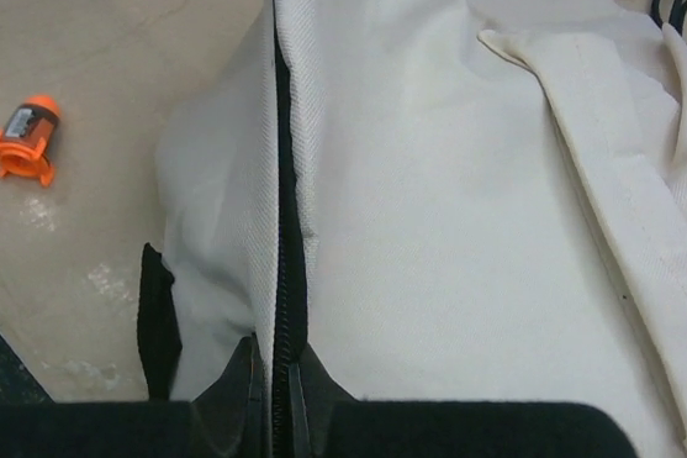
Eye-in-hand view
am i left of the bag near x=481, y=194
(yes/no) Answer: Yes.
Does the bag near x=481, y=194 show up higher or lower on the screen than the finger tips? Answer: Higher.
